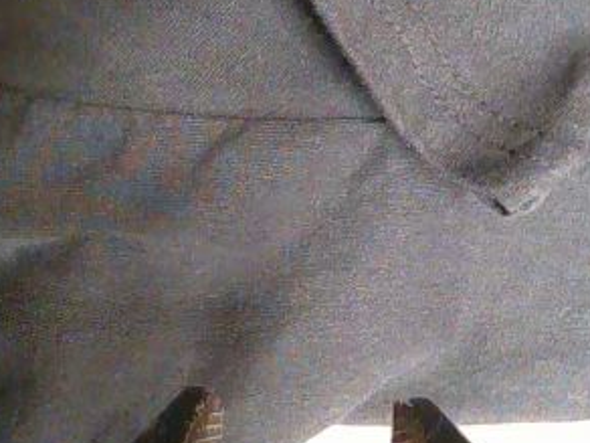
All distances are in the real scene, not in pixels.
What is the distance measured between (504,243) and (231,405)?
0.079m

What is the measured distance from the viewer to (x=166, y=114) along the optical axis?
5.27 inches

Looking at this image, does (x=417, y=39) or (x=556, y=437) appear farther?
(x=556, y=437)

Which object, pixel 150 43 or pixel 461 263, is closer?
pixel 150 43

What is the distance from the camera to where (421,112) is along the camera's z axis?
14.6 cm

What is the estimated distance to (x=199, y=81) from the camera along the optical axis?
5.25 inches

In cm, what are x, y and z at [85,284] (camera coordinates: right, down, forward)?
(-4.5, 1.3, 14.4)

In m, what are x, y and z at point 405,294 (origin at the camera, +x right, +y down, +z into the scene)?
(0.027, 0.018, 0.163)

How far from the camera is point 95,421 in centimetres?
15.6

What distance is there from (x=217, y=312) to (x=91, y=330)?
0.092 ft

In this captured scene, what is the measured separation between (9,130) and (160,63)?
0.032 meters

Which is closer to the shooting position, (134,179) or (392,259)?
(134,179)

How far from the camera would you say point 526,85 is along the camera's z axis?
15.1cm

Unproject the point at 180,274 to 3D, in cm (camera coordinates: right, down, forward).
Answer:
(-2.5, 1.2, 14.8)

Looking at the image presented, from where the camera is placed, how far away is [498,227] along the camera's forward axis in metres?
0.166

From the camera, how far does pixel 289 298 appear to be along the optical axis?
6.14 inches

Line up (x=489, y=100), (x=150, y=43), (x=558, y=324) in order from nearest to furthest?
(x=150, y=43) → (x=489, y=100) → (x=558, y=324)

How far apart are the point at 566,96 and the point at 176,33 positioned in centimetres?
9.1

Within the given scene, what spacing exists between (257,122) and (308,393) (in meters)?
0.069

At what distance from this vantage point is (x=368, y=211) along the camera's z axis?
155 mm

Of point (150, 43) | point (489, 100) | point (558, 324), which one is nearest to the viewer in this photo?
point (150, 43)

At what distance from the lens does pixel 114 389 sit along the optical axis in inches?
6.05
